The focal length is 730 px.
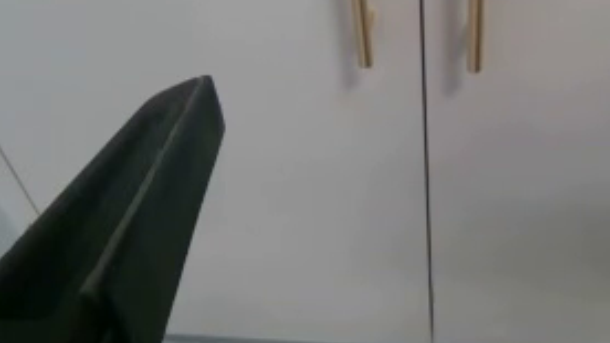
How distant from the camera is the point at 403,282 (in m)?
0.750

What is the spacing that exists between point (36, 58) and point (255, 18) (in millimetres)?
193

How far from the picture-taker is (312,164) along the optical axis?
0.642 m

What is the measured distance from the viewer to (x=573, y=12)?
1.556 feet

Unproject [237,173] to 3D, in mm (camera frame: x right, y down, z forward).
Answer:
(-58, 1, 670)

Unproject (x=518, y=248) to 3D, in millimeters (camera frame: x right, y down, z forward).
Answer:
(205, 75, 677)

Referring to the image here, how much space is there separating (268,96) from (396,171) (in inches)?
5.09

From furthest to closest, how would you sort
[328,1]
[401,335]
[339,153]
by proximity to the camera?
[401,335] → [339,153] → [328,1]

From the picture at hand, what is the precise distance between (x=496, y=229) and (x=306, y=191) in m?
0.180

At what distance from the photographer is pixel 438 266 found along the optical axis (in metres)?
0.720

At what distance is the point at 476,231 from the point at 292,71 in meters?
0.238

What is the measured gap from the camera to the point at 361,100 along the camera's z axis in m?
0.575

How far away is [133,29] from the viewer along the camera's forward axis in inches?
22.38

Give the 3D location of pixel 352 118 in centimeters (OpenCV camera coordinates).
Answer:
(4.0, -4.4, 59.1)

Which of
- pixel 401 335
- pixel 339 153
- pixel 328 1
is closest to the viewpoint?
pixel 328 1

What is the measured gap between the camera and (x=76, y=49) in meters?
0.597

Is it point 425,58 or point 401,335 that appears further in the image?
point 401,335

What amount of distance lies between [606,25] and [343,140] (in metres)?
0.237

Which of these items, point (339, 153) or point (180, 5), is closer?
point (180, 5)

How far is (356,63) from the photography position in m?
0.549

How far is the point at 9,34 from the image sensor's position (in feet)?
1.968

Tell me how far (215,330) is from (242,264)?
0.145 metres
